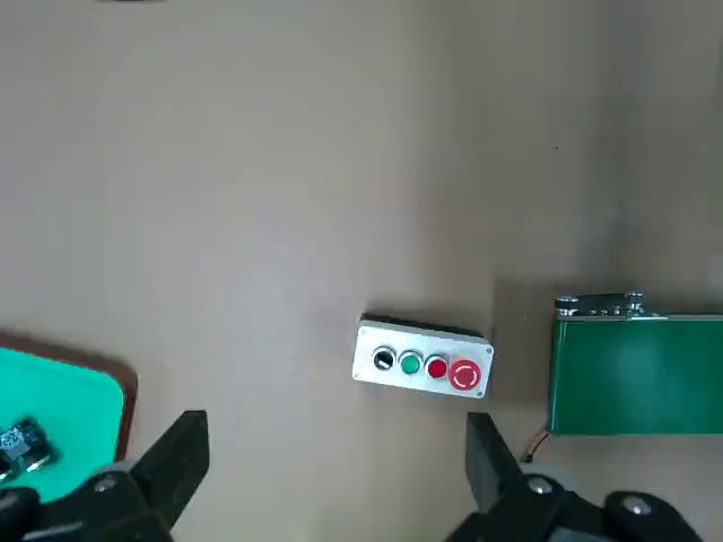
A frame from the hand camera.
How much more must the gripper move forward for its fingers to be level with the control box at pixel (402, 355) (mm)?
376 millimeters
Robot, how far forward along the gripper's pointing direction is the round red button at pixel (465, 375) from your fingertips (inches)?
14.2 inches
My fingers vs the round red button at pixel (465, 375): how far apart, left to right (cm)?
12.6 centimeters right
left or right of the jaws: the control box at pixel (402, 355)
Right
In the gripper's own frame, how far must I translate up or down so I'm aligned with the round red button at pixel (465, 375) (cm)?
11.4 centimeters down
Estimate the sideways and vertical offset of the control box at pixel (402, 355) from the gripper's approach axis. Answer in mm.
50 millimeters right and 93 millimeters down
